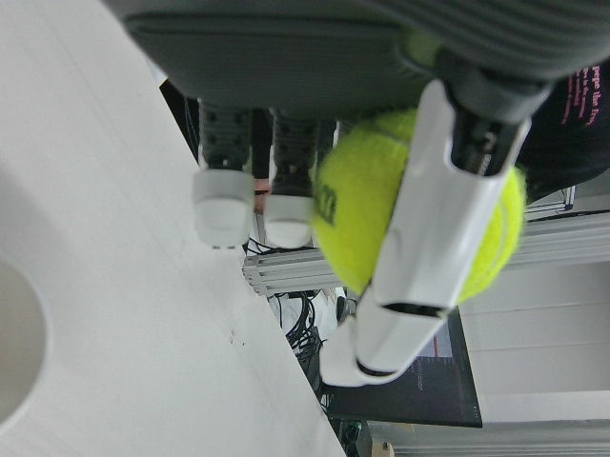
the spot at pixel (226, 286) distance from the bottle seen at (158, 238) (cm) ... No bottle in this image
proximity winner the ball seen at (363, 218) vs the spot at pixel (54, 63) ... ball seen at (363, 218)
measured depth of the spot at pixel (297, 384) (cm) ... 87.0
